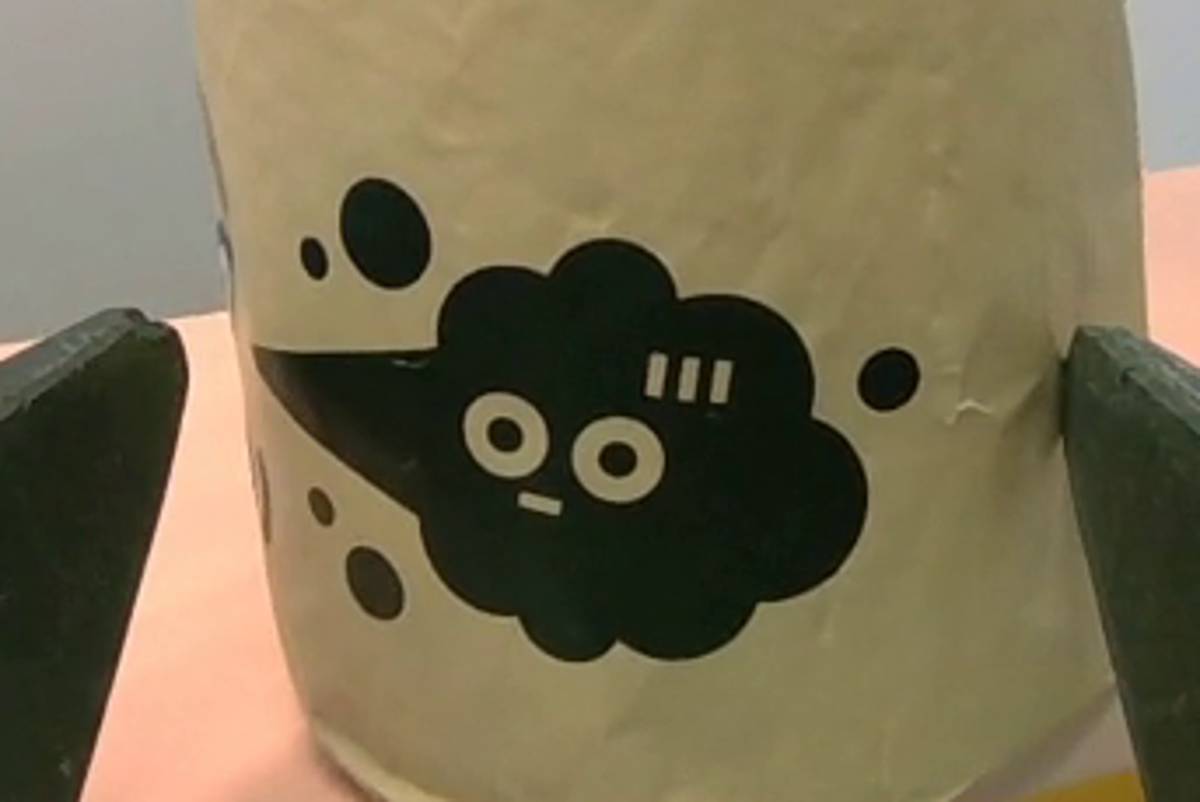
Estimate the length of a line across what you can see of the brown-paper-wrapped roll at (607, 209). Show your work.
Actual size ≈ 8.4 cm
Edge pixels: (224, 230), (1140, 182)
Apparent size = √((1140 - 224)² + (230 - 182)²) = 917 px
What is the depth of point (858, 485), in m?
0.126
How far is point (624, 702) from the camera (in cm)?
13.0
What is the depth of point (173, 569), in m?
0.209
